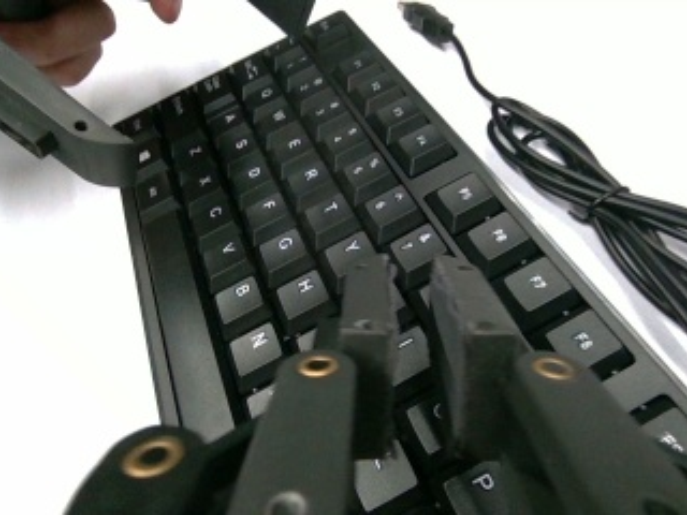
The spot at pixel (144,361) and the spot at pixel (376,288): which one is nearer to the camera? spot at pixel (376,288)
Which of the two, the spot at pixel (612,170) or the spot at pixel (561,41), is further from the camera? spot at pixel (561,41)
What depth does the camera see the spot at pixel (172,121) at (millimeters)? 214
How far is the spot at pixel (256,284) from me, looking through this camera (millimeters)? 153
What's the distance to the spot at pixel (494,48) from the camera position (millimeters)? 217
